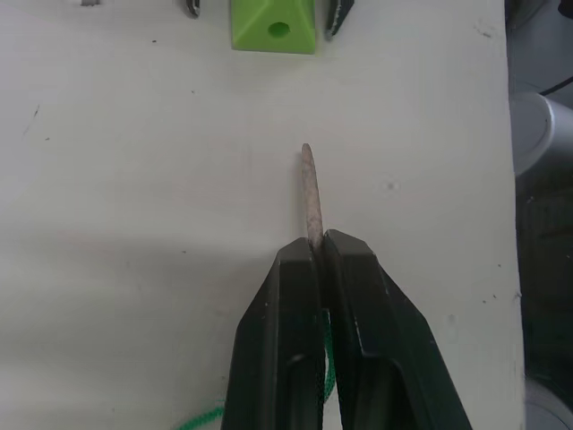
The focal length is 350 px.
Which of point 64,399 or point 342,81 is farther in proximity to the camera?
point 342,81

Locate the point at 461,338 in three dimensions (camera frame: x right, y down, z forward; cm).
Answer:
(5.5, 3.9, 11.0)

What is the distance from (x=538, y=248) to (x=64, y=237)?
286 mm

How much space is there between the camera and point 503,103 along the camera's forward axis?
141 mm

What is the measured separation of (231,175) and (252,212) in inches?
0.54

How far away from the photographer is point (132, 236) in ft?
0.331

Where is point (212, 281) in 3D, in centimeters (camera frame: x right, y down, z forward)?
(-2.1, 1.9, 10.2)

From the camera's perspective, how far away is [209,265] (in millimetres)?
103

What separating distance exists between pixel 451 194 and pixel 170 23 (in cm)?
11.6

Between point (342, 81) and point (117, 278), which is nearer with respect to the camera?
point (117, 278)

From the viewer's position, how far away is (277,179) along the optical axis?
0.113 m

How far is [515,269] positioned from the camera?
0.120 m

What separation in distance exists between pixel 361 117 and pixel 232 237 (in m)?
0.063

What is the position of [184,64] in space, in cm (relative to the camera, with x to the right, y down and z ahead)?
(-3.5, -5.1, 12.0)

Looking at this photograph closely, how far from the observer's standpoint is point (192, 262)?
0.103 meters

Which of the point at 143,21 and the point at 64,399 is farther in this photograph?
the point at 143,21

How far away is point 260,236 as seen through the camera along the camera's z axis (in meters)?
0.107

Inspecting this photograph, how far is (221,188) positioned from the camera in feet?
0.358

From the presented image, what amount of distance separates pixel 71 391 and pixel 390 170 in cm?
11.5

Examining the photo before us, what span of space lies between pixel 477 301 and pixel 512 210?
38 millimetres

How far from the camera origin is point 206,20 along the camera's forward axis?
0.127 meters
